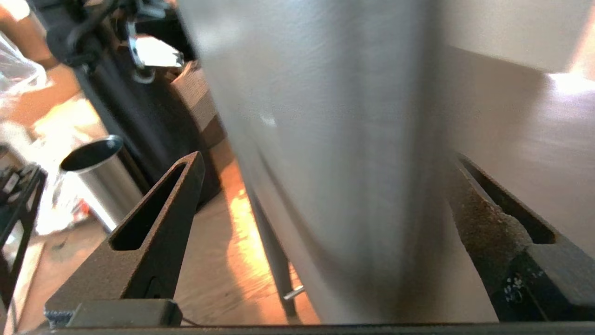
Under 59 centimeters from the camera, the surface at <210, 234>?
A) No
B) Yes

A

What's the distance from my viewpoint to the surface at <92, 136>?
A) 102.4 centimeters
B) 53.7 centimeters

A

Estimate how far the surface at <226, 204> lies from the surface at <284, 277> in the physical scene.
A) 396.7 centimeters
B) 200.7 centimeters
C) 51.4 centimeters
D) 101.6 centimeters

C

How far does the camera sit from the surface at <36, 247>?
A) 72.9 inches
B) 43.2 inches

B

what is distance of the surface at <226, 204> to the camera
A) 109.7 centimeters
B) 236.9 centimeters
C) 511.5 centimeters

A

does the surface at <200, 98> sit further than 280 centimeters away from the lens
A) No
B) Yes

A

